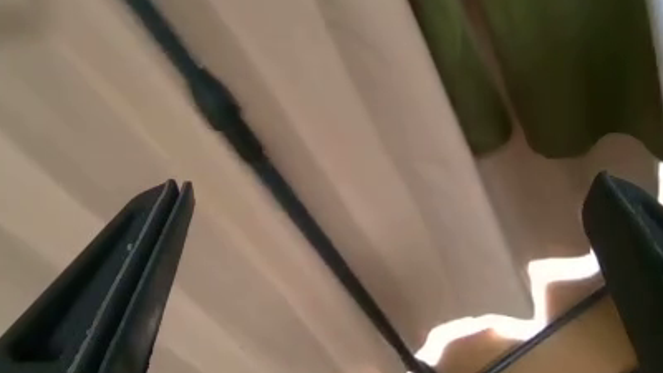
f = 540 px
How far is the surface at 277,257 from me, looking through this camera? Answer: 35.3 inches.
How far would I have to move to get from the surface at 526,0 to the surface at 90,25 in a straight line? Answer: 19.6 inches.
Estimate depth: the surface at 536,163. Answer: 36.6 inches.
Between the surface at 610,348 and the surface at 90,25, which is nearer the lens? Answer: The surface at 90,25.
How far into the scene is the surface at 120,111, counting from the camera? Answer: 26.9 inches.
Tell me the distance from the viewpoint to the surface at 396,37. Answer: 26.4 inches.
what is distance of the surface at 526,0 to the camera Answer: 25.8 inches.
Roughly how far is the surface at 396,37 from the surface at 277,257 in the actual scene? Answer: 16.2 inches.
